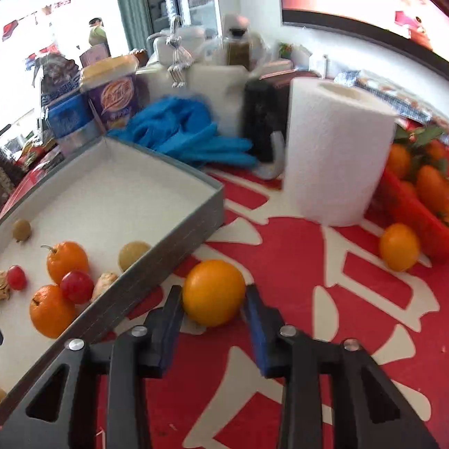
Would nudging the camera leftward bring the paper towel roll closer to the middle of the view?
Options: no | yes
no
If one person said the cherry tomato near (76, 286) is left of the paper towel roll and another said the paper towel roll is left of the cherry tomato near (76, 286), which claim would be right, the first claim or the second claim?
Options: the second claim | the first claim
the first claim
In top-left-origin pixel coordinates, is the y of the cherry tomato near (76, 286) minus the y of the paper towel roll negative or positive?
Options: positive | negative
positive
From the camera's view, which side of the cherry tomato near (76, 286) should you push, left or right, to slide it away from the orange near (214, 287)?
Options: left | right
right
